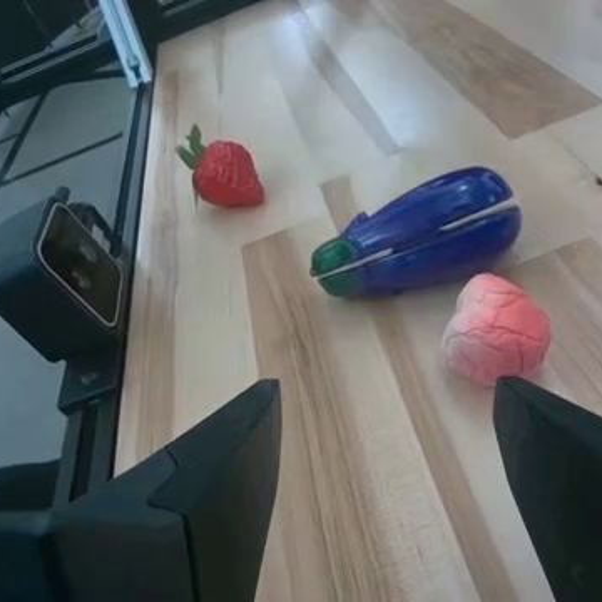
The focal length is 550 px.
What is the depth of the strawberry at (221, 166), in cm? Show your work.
True size ~ 3.0 cm
Opposite edges: (193, 178), (250, 154)
Size in pixels = sqrt((250 - 193)**2 + (178 - 154)**2) = 62 px
Distance = focal length * true size / size in pixels = 550 * 3.0 / 62 = 26.6 cm
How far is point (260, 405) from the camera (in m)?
0.09
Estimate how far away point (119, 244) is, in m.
0.28
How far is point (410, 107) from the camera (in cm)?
29.1
